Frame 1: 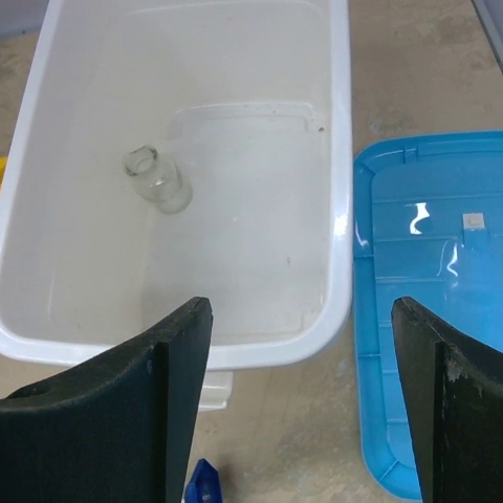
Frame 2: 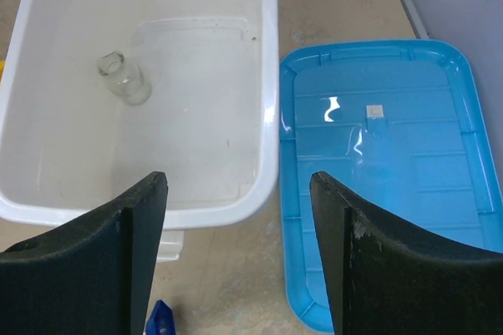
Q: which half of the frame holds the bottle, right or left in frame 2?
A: left
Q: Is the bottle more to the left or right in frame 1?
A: left
